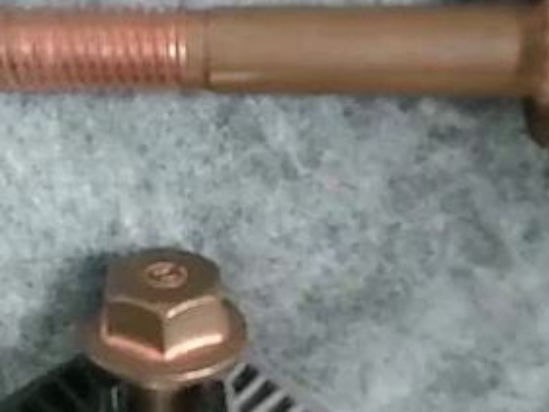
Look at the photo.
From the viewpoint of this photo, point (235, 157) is ten centimetres away.
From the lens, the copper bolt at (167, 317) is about nine centimetres away.
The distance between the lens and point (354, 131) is ten centimetres.
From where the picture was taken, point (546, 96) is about nine centimetres away.
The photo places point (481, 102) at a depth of ten centimetres.
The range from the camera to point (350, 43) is nine centimetres.
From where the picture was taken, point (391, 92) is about nine centimetres away.
